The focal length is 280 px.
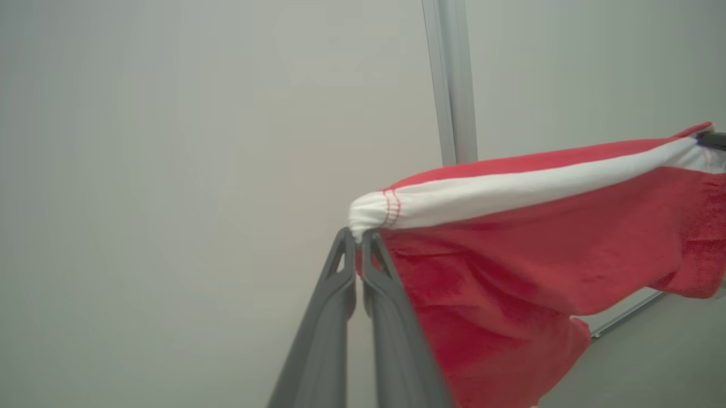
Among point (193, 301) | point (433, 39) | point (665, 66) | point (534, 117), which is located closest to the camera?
point (193, 301)

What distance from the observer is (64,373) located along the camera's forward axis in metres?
0.30

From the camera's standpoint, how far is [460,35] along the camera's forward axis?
1.385ft

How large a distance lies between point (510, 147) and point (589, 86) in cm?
22.4

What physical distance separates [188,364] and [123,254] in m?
0.17

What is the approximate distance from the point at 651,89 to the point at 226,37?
0.85m

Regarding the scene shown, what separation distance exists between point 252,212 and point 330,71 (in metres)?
0.21

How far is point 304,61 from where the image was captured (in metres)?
0.35

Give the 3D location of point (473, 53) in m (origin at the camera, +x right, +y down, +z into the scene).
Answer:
(0.171, -0.228, 0.435)

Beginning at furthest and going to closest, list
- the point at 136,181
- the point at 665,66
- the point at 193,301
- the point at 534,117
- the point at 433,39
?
1. the point at 665,66
2. the point at 534,117
3. the point at 433,39
4. the point at 193,301
5. the point at 136,181

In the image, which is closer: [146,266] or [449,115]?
[146,266]

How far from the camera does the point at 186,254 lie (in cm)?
33.7

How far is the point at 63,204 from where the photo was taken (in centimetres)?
28.5

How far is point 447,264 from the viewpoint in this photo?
0.480 feet

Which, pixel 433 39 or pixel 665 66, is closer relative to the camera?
pixel 433 39

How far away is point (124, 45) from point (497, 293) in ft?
1.35

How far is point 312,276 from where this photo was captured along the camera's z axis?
0.40 meters

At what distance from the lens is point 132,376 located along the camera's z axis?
0.33 metres

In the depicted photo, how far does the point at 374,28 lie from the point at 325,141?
0.546 feet

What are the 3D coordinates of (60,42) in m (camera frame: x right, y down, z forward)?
(-0.308, -0.158, 0.259)

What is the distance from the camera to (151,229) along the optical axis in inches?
12.61

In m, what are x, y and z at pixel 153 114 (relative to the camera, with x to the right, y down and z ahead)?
(-0.234, -0.093, 0.303)
